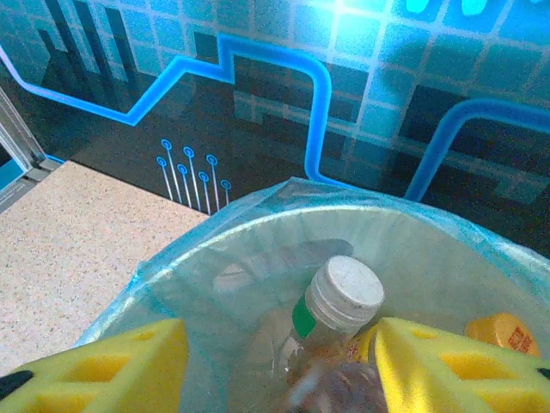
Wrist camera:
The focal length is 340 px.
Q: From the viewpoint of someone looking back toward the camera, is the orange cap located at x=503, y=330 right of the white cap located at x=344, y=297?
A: no
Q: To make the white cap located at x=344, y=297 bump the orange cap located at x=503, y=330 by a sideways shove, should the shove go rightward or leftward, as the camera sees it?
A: rightward
